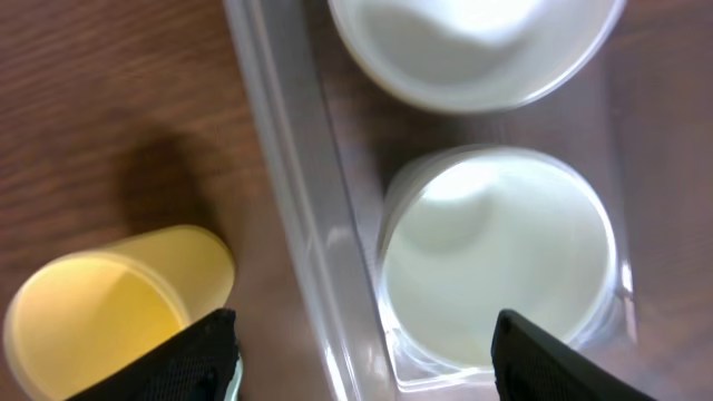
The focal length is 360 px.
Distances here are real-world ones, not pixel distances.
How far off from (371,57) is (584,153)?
150 millimetres

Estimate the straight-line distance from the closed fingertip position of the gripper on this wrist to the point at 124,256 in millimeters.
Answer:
105

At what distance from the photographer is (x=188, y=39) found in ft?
0.672

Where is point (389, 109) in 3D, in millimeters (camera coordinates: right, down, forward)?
(17, -53, 211)

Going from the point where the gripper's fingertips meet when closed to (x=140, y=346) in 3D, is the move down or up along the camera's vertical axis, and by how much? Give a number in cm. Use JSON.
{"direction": "down", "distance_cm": 4.1}

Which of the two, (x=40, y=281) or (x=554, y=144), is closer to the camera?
(x=40, y=281)

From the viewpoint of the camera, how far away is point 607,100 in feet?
0.684

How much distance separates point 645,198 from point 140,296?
30.3cm

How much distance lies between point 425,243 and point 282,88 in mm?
123

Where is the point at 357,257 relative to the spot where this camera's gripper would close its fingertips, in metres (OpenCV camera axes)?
(-0.001, 0.002, 0.133)

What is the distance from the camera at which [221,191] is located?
221mm

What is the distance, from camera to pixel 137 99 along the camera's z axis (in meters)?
0.212

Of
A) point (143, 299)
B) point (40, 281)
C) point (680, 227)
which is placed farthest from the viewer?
point (680, 227)

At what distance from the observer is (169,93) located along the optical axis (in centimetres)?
21.1

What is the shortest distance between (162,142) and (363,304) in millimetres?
160

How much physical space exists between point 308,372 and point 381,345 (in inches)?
2.11

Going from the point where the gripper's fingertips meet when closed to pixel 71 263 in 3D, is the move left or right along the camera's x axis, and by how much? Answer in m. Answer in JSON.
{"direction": "left", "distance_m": 0.116}

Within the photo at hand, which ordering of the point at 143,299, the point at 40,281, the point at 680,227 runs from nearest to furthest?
the point at 40,281, the point at 143,299, the point at 680,227

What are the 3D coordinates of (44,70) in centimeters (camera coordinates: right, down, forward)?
(-18.4, -7.6, 20.9)

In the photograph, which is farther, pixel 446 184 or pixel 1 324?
pixel 1 324

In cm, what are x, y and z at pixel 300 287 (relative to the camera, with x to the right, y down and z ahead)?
(-3.8, 5.5, 23.2)

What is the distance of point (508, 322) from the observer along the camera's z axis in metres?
0.085

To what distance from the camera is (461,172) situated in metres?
0.208

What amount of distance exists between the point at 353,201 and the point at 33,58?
203 millimetres

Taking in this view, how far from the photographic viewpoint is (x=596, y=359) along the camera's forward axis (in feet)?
0.785

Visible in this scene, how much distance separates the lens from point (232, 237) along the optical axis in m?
0.227

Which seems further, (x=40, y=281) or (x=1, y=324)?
(x=1, y=324)
